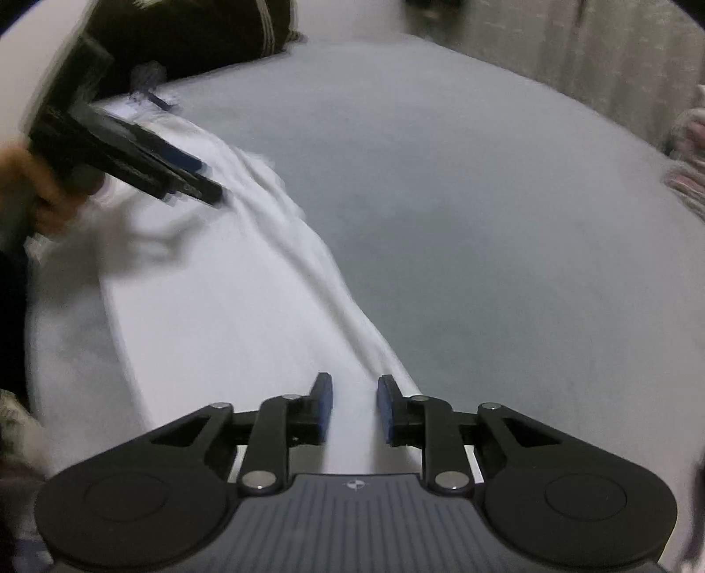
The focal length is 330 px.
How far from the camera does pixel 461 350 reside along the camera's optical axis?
0.606 feet

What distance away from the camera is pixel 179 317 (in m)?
0.166

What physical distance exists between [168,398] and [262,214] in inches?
5.79

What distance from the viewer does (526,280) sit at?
0.760ft

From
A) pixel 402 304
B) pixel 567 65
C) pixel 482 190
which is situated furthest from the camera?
pixel 567 65

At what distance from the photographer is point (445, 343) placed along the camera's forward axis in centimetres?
18.7

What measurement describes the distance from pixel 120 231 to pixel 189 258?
0.111 m

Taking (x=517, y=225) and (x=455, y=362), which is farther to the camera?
(x=517, y=225)

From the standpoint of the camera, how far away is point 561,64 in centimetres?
143.2

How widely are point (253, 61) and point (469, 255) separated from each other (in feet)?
3.006

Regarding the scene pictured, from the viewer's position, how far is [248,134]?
1.368ft

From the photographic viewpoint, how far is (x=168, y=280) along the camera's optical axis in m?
0.184

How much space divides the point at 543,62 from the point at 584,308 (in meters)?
2.436

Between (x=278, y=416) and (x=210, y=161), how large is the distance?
0.323 m

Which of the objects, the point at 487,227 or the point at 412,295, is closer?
the point at 412,295

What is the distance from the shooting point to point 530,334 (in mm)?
195

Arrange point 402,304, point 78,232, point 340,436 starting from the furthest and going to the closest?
point 78,232 > point 402,304 > point 340,436

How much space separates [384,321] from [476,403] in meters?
0.073

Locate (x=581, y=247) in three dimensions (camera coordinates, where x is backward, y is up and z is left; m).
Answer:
(-0.276, 0.061, -0.236)

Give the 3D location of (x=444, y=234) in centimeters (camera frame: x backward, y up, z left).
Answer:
(-26.4, 6.0, -7.6)

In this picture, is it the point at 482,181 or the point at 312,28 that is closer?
the point at 482,181

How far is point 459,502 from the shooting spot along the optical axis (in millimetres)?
48

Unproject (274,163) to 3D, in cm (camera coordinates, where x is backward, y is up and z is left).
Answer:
(-34.2, 16.3, 9.2)
